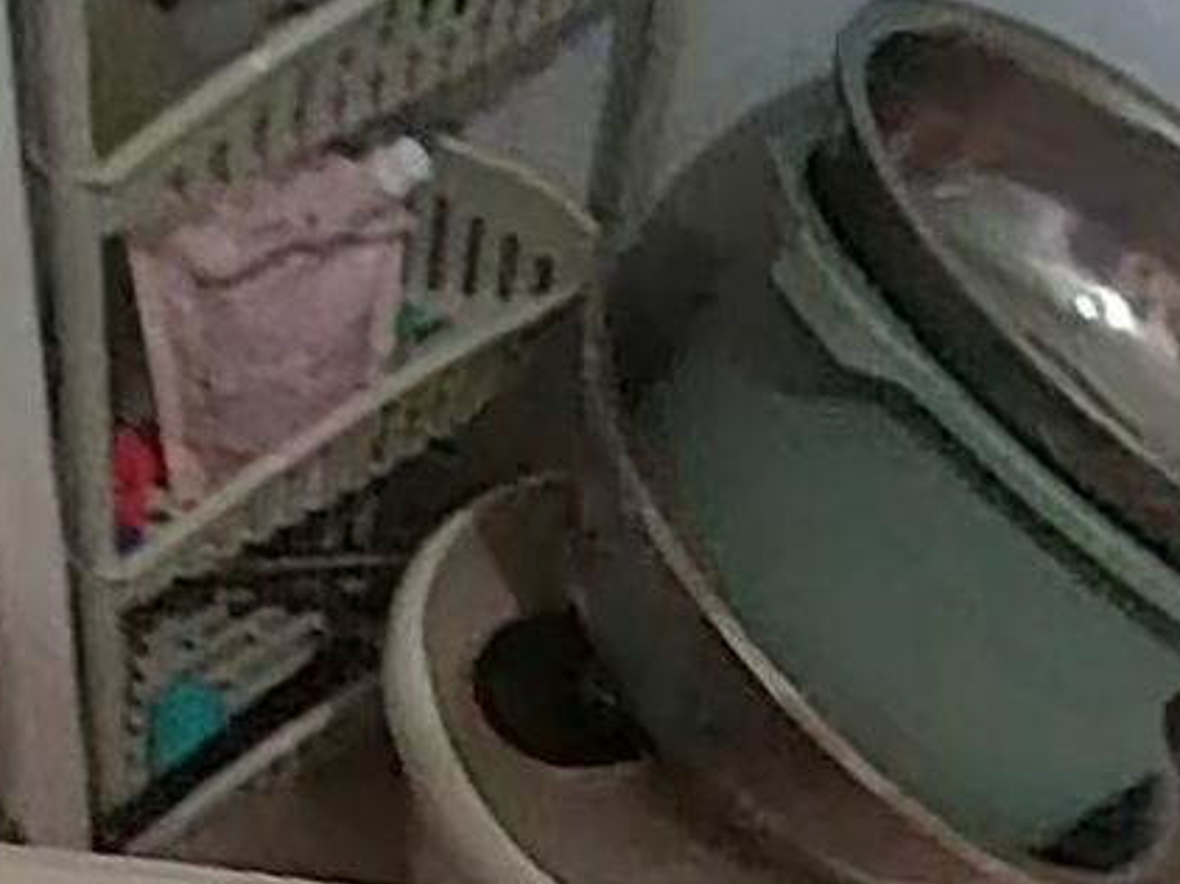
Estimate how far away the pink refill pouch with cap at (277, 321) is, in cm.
115.6
